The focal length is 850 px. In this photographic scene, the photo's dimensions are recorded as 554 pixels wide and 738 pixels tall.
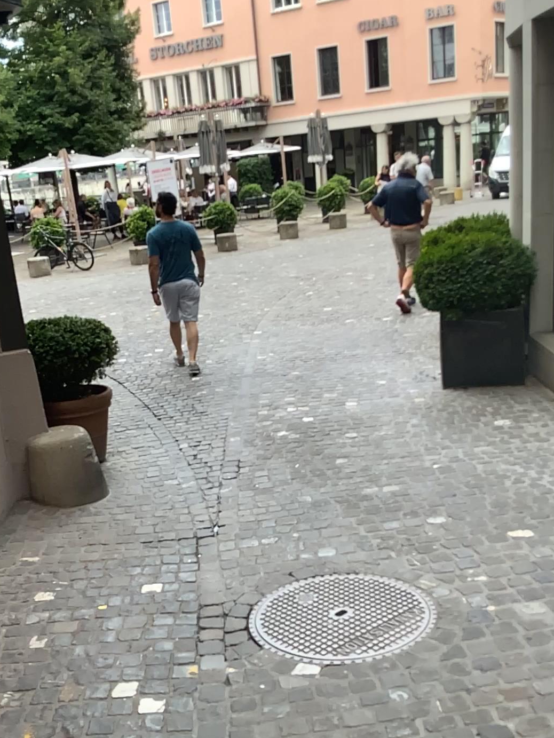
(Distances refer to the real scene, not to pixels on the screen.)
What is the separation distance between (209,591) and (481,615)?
115cm

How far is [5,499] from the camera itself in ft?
15.4

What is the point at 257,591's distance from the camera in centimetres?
357

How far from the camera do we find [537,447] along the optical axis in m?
4.89

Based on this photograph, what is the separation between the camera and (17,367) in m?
4.79

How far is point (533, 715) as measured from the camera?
8.23 ft

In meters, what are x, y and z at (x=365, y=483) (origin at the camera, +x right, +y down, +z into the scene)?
(0.49, 0.63, 4.68)

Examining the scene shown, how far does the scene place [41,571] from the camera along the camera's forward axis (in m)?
3.87

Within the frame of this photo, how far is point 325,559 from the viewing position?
381 cm

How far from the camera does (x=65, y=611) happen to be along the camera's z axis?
347 centimetres

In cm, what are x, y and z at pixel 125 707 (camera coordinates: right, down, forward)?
(-51, 113, 277)

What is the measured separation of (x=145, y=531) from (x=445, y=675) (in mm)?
1988

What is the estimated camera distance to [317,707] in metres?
2.70

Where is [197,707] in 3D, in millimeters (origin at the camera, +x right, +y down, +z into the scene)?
(-264, 1125, 2755)
